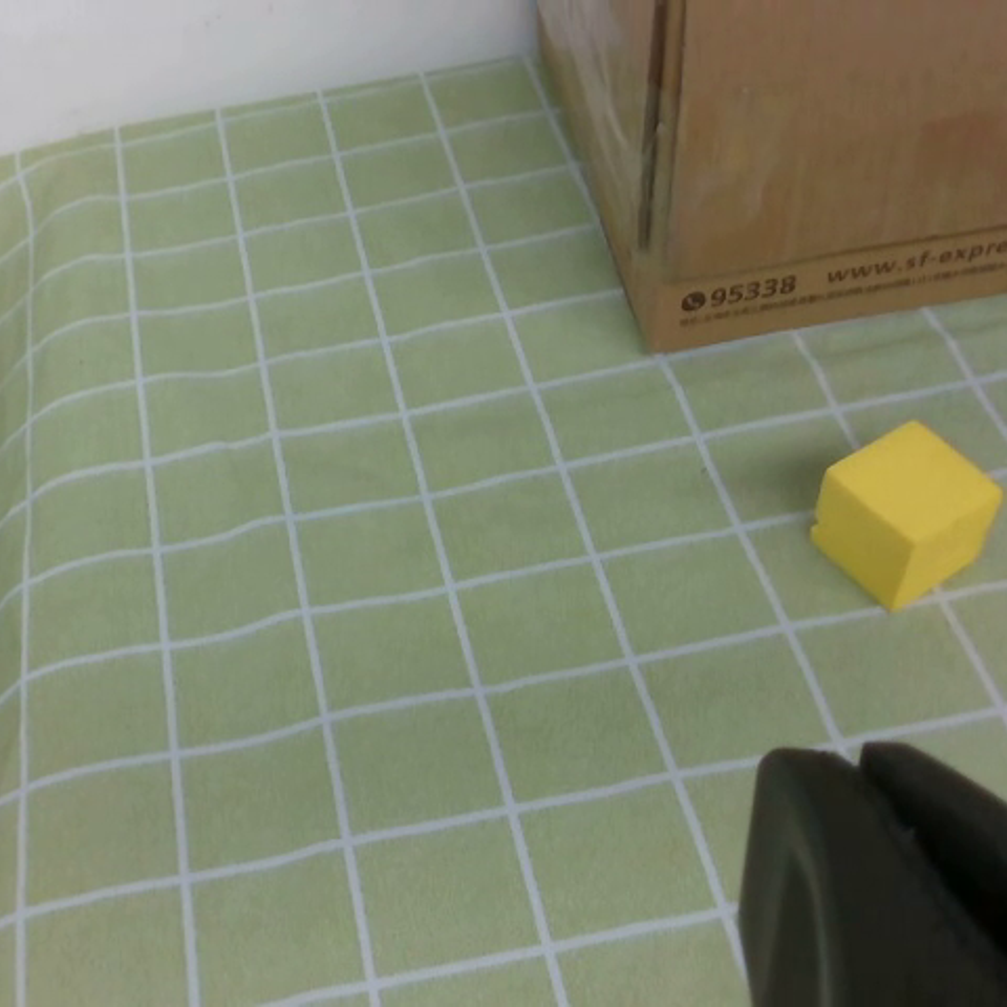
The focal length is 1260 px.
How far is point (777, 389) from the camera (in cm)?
45.9
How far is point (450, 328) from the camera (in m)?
0.502
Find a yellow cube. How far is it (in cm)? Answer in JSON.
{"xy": [907, 510], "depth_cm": 37.6}
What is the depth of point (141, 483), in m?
0.470
